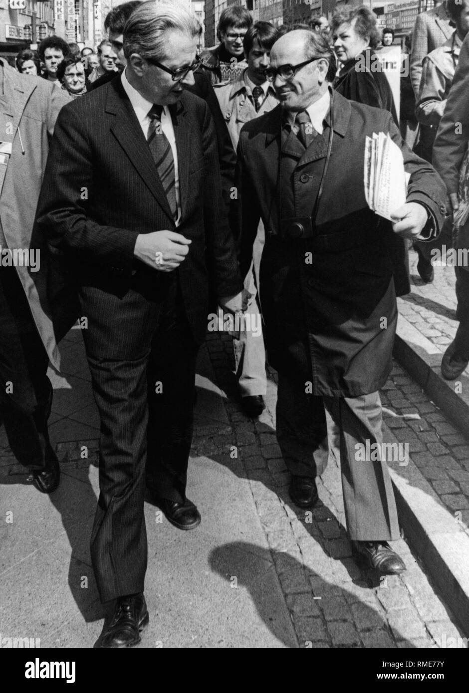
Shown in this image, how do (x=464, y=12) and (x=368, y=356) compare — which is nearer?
(x=368, y=356)

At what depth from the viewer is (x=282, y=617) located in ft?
10.3

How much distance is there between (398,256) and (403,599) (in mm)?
1447

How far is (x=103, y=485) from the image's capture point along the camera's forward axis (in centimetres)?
305

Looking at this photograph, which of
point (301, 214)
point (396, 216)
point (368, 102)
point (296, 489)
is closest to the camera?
point (396, 216)

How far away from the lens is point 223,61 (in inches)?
249

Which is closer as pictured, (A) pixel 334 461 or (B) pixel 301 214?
(B) pixel 301 214

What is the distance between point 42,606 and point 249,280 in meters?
2.48

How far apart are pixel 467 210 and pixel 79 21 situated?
75.9 meters

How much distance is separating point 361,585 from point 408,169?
1.76 meters

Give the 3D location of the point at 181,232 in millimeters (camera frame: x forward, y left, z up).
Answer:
(3162, 213, 463)

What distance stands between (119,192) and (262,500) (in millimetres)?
1827

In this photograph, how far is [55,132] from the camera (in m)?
2.96

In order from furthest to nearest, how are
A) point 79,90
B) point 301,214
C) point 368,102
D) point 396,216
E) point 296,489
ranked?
point 79,90
point 368,102
point 296,489
point 301,214
point 396,216

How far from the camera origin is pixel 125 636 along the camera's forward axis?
9.78ft

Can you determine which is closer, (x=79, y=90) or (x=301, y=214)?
(x=301, y=214)

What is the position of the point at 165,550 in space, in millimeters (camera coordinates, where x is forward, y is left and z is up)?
(3607, 319, -940)

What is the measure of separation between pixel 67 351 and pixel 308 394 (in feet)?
9.35

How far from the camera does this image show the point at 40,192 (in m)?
3.20

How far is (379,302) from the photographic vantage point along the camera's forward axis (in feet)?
11.0

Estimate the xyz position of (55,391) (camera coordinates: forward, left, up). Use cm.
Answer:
(541, 124, -31)

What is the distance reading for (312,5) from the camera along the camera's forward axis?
17.3 m

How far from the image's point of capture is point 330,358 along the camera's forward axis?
3.40 metres
